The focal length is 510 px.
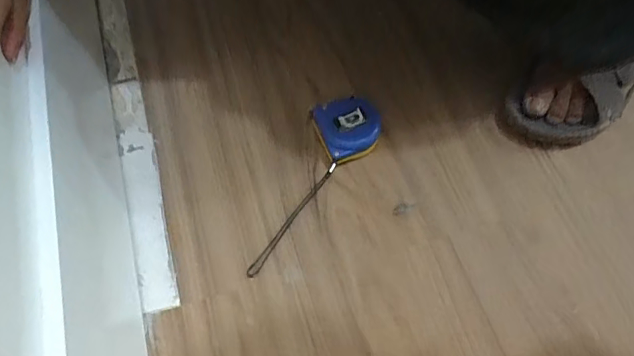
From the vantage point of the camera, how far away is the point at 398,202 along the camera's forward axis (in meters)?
0.525

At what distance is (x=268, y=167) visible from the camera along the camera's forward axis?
53.2 centimetres

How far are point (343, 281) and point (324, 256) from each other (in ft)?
0.101

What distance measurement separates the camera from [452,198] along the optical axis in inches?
20.83

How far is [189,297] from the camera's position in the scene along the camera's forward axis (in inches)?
19.06

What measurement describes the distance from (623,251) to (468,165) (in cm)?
19.1

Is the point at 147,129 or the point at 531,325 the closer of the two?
the point at 531,325

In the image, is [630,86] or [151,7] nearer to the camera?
[630,86]

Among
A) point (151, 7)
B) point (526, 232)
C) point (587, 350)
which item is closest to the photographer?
point (587, 350)

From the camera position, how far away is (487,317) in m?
0.486

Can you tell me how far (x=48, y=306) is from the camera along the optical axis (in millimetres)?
327

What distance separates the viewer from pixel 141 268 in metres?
0.497

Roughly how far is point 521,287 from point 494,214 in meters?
0.078

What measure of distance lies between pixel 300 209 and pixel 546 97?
306 millimetres

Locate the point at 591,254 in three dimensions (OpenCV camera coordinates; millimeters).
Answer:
(294, 82, 542)

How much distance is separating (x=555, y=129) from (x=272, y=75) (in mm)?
348

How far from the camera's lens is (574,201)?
0.552 meters

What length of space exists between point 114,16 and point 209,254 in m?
0.334

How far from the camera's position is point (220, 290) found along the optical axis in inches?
19.00

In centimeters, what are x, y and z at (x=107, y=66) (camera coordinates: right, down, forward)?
(-24.3, -12.9, 58.8)

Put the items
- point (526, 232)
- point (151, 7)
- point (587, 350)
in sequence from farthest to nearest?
1. point (151, 7)
2. point (526, 232)
3. point (587, 350)

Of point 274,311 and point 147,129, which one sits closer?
point 274,311

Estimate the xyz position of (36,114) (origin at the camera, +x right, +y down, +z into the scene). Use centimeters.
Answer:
(-21.0, -4.8, 38.0)
